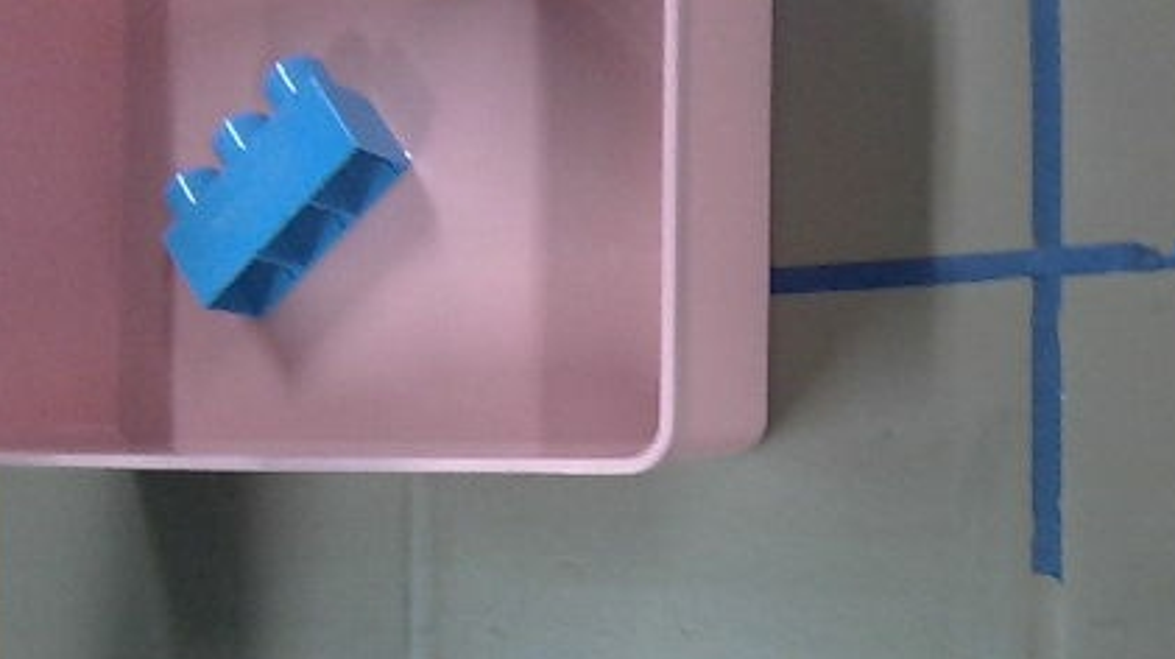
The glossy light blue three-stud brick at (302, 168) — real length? 0.100 m.
